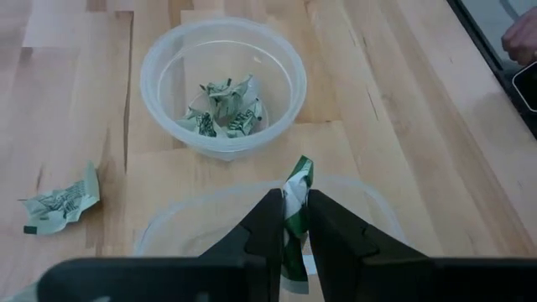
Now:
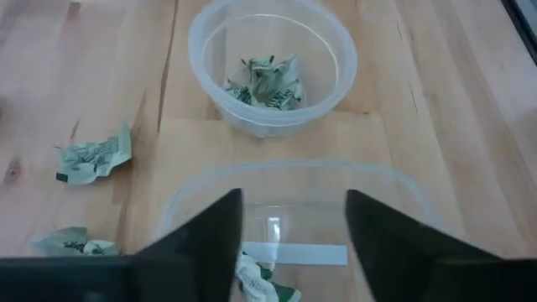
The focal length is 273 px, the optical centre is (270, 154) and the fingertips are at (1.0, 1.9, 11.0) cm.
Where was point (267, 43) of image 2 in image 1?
[223, 66]
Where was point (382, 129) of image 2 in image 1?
[344, 135]
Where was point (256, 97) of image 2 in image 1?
[217, 122]
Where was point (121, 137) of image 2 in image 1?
[86, 181]
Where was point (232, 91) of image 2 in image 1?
[194, 118]
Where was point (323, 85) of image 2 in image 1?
[280, 101]
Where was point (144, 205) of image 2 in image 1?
[119, 244]
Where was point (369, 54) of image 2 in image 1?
[325, 65]
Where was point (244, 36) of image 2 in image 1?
[201, 61]
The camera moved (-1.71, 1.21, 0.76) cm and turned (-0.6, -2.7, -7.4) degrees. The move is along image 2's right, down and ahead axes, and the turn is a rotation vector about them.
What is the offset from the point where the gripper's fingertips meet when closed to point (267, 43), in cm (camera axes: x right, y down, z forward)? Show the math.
Match in image 1: (223, 66)
Lens distortion: small
With the camera's turn undone = (223, 66) rotated by (0.6, 2.7, 7.4) degrees = (248, 59)
Shift in x = 248 - 267 = -19 px
Pixels from centre = 248 - 270 = -22 px
Depth = (focal length * move right - pixels from centre * move ahead) / shift = (273 * (-1.71) - (-22) * 0.76) / (-19) = (-466.83 - (-16.72)) / (-19) = -450.11 / (-19) = 23.7 cm
Right of the camera = (x - centre x) * depth / focal length = (267 - 270) * 23.7 / 273 = -0.3 cm
Down from the camera = (y - centre y) * depth / focal length = (43 - 154) * 23.7 / 273 = -9.6 cm
Offset = (right, down, depth) - fingertips = (-0.3, -9.6, 23.7) - (1.0, 1.9, 11.0) = (-1.3, -11.5, 12.7) cm
Between the fingers? no
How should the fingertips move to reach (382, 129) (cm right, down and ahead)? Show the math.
Match in image 1: (344, 135)
Lens distortion: small
With the camera's turn undone = (344, 135) rotated by (0.6, 2.7, 7.4) degrees = (360, 143)
Shift in x = 360 - 382 = -22 px
Pixels from centre = 360 - 270 = 90 px
Depth = (focal length * move right - pixels from centre * move ahead) / shift = (273 * (-1.71) - 90 * 0.76) / (-22) = (-466.83 - 68.4) / (-22) = -535.23 / (-22) = 24.3 cm
Right of the camera = (x - centre x) * depth / focal length = (382 - 270) * 24.3 / 273 = 10.0 cm
Down from the camera = (y - centre y) * depth / focal length = (129 - 154) * 24.3 / 273 = -2.2 cm
Offset = (right, down, depth) - fingertips = (10.0, -2.2, 24.3) - (1.0, 1.9, 11.0) = (9.0, -4.1, 13.3) cm
Between the fingers? no
